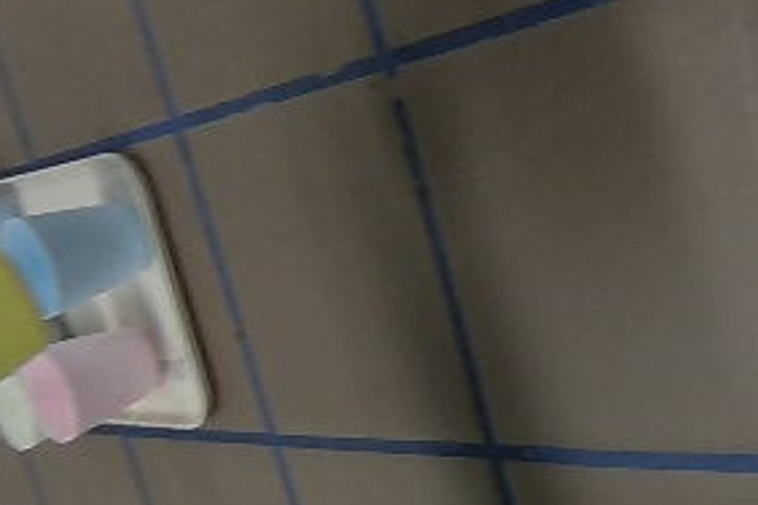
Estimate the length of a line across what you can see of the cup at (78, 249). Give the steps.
Real size ≈ 6.4 cm
Edge pixels: (59, 211), (99, 291)
Apparent size = √((99 − 59)² + (291 − 211)²) = 89 px
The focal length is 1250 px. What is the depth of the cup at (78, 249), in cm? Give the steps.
Distance = focal length × real size ÷ apparent size = 1250 × 6.4 ÷ 89 = 89.9 cm
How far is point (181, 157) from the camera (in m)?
0.88
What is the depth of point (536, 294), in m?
0.68
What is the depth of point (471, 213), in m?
0.69
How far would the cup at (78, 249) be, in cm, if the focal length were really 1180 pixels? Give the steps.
Distance = focal length × real size ÷ apparent size = 1180 × 6.4 ÷ 89 = 84.9 cm
